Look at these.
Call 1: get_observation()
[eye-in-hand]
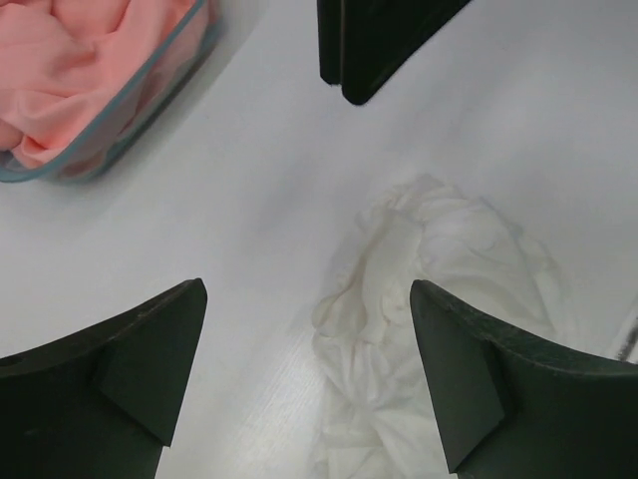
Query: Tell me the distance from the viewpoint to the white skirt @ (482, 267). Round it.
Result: 40 centimetres.
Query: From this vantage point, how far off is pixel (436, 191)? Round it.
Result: 43 centimetres.
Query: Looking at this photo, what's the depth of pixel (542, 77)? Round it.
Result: 44 centimetres.
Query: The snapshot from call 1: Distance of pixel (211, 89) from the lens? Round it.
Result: 49 centimetres.
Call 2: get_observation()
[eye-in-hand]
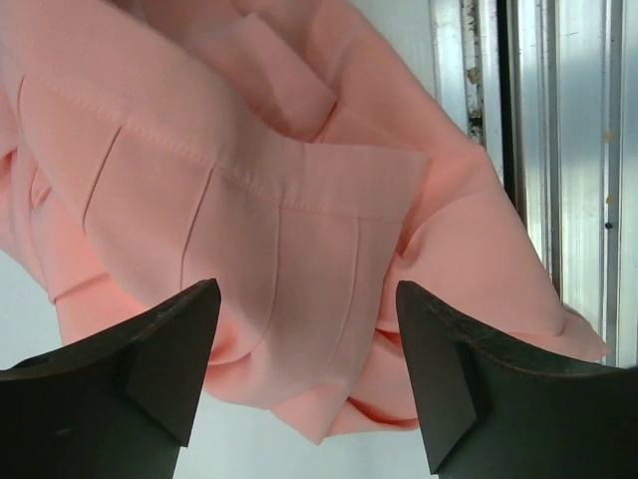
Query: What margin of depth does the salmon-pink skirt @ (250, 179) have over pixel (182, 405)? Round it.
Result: 7 centimetres.
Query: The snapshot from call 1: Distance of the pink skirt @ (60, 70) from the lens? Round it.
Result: 42 centimetres.
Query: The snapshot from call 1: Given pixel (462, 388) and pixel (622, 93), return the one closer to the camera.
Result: Pixel (462, 388).
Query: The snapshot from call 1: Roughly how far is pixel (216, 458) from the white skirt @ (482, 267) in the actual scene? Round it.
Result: 33 centimetres.
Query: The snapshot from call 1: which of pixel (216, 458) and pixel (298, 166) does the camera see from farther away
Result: Pixel (298, 166).
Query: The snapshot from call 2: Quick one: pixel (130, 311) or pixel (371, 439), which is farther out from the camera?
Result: Pixel (371, 439).
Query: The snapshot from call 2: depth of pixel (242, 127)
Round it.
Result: 17 centimetres.
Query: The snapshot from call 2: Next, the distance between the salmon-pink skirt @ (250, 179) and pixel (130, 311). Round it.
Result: 10 centimetres.
